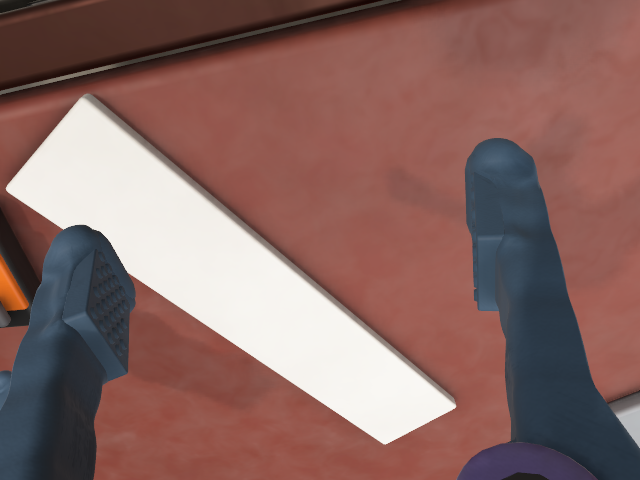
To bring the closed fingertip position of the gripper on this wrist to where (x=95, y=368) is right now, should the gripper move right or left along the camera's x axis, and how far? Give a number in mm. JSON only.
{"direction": "left", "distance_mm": 43}

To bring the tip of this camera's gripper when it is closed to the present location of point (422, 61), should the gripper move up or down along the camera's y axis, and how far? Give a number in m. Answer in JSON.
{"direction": "up", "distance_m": 0.126}

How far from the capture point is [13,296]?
15.52 inches

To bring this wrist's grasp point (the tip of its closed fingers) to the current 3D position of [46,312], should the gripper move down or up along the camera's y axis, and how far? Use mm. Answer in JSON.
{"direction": "down", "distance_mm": 22}

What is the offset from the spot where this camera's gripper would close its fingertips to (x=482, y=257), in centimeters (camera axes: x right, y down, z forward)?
(4.3, 0.9, -3.8)

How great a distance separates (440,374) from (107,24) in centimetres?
47.4

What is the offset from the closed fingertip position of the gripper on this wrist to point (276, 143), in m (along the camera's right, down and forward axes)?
(-0.026, -0.072, 0.232)

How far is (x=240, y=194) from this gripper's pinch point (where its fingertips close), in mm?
265

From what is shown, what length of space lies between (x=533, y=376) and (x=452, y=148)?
33.2 centimetres

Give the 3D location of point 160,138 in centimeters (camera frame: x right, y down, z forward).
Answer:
(-12.5, -7.9, 36.1)

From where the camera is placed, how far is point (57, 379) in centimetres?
9.1

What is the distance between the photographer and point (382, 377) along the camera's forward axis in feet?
1.668

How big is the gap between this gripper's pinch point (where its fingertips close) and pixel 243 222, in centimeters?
27.3

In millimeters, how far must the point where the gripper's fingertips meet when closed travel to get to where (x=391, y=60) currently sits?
244

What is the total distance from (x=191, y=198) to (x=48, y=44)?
0.497 feet

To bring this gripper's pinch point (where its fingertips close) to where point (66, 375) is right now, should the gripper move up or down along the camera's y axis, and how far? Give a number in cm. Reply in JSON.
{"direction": "down", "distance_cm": 3.2}

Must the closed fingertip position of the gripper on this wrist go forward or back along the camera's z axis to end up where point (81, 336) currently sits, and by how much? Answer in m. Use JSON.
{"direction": "back", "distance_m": 0.032}

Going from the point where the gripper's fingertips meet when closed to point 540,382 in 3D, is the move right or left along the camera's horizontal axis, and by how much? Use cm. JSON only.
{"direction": "right", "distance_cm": 4.1}

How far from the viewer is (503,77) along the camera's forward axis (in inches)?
13.61

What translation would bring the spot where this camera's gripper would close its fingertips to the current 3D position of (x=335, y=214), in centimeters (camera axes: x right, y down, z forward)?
(2.3, -1.8, 27.1)
